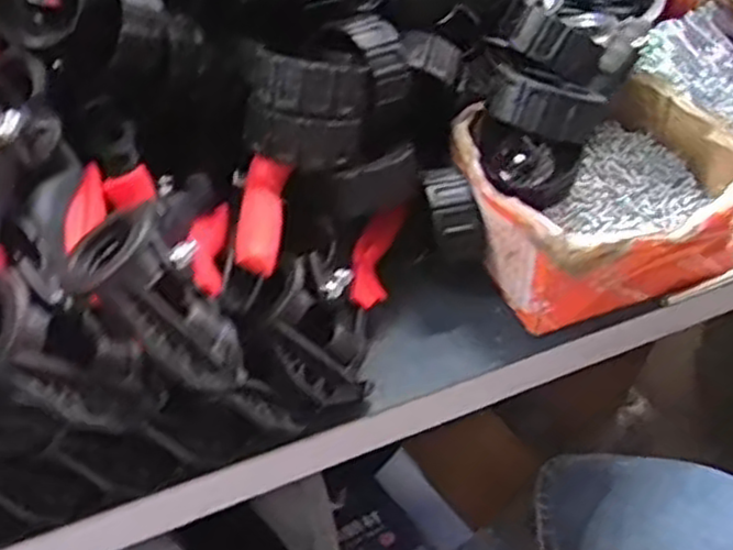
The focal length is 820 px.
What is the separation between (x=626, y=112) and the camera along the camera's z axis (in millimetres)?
558

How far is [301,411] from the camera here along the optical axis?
42.3cm

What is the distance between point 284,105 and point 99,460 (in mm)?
210

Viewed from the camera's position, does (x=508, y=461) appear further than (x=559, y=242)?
Yes

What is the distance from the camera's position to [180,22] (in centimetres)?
48.7

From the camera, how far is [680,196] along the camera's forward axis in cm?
52.5

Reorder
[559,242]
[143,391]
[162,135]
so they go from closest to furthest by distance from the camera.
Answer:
[143,391], [559,242], [162,135]

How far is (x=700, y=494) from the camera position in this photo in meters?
0.52

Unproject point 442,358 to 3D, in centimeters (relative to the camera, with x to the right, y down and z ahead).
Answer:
(4.5, 5.0, 49.0)

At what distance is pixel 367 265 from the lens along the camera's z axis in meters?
0.49

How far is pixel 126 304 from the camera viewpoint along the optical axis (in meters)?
0.32

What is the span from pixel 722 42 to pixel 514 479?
0.55 metres

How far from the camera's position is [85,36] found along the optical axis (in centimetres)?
47.1

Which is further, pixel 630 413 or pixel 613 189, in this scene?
pixel 630 413

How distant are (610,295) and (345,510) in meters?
0.57

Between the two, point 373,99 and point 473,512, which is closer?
point 373,99

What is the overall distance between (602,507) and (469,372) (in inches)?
5.80

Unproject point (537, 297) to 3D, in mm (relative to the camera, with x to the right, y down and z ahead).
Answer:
(99, 13, 475)

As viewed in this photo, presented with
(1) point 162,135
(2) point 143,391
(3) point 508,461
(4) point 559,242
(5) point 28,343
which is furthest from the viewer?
(3) point 508,461

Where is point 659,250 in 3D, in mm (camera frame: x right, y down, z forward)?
(160, -13, 450)

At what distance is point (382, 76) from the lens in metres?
0.47

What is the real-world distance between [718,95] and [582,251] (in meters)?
0.20

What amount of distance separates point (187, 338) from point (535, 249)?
20.5 centimetres
